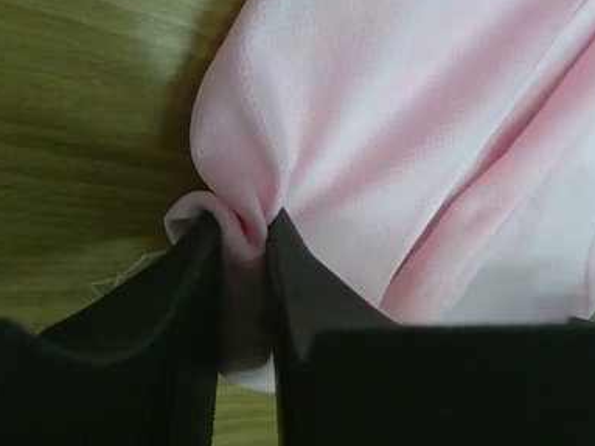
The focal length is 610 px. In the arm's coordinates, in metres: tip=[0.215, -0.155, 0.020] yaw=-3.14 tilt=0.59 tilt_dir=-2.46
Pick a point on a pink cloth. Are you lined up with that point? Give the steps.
Pink cloth: pixel (488, 72)
Where the gripper would land: (229, 201)
Error right in the picture ~ 0.075 m
Error up in the picture ~ 0.024 m
Picture right, in the arm's axes = (cos(yaw), sin(yaw)) = (cos(-3.14), sin(-3.14)) = (-1.000, -0.002)
Picture up, in the arm's axes = (-sin(yaw), cos(yaw)) = (0.002, -1.000)
Move = error right * picture right + error up * picture up = 0.075 * (-1.000, -0.002) + 0.024 * (0.002, -1.000) = (-0.075, -0.024) m
Goal = tip + move = (0.215, -0.155) + (-0.075, -0.024) = (0.140, -0.179) m
Distance to move = sqrt((-0.075)**2 + (-0.024)**2) = 0.079 m
Lined up (within 0.02 m)? 0.079 >= 0.02, so no
